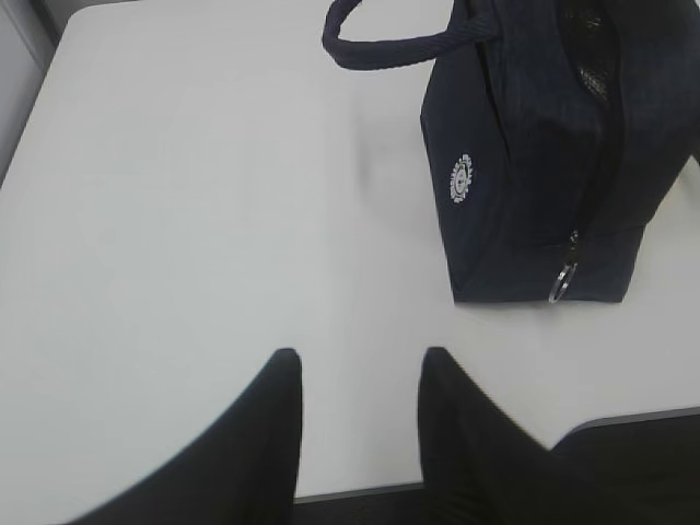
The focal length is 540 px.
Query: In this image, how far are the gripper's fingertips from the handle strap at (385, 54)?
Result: 24.8 centimeters.
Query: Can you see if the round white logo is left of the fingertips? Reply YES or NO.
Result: NO.
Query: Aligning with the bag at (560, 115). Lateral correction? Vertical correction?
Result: 10.4 centimeters to the right, 3.5 centimeters up.
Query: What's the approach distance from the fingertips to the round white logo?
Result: 27.8 centimeters.
